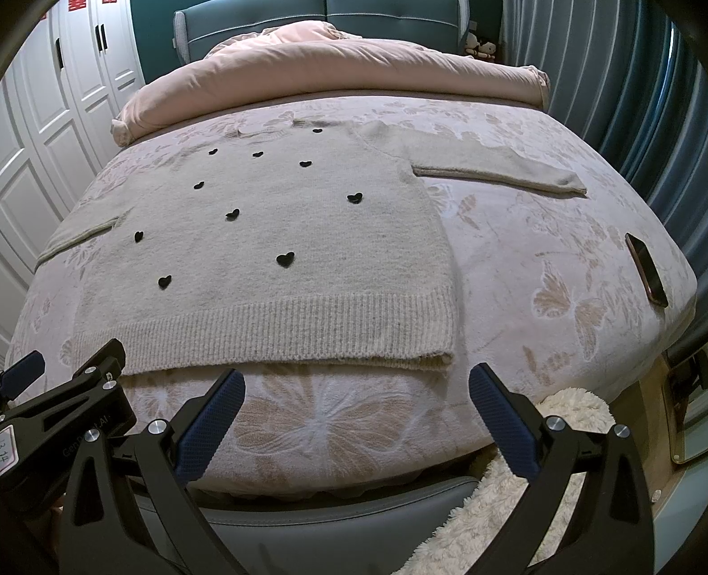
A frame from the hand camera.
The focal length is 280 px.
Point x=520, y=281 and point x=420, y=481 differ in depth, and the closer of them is point x=420, y=481.
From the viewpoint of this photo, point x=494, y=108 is 715 mm away.
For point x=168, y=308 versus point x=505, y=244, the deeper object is point x=505, y=244.
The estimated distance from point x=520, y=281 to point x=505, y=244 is 60 mm.
